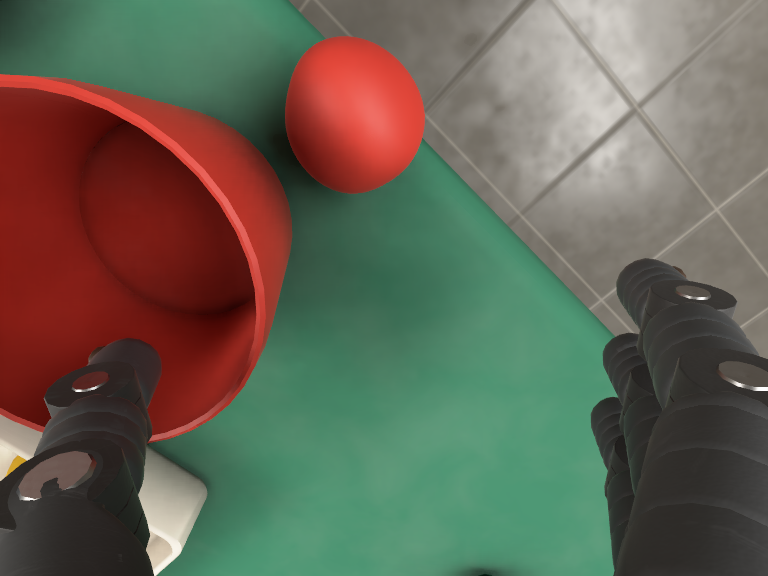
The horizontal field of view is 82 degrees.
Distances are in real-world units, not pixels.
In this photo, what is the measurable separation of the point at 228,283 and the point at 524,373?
150 millimetres

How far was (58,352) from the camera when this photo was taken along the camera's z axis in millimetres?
165

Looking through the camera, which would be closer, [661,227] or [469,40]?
[469,40]

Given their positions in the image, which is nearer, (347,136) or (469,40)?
(347,136)

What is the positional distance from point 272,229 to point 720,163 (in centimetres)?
110.7

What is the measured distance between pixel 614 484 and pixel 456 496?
0.535ft

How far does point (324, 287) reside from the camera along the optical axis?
8.16 inches

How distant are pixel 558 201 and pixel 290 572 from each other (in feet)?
2.92

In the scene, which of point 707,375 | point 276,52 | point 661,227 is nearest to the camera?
point 707,375

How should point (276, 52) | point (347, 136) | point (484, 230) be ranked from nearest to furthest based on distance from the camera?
point (347, 136) < point (276, 52) < point (484, 230)

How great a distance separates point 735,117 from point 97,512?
3.865 ft

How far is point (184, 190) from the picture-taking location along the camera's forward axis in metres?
0.19

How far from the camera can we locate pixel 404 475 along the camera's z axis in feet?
0.83

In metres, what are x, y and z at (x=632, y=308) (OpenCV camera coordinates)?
(0.062, 0.005, 0.111)

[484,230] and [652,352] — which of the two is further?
[484,230]

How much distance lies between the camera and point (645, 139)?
2.998ft

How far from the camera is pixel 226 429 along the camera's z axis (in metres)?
0.24

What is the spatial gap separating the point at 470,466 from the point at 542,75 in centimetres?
85.0

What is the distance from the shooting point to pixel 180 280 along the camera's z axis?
0.20 metres

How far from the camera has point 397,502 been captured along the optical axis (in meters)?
0.26

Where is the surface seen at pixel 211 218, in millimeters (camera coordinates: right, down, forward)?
(-74, -30, 191)

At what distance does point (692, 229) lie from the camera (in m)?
0.99

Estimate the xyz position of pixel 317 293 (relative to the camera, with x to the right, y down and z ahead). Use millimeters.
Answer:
(-31, 3, 209)
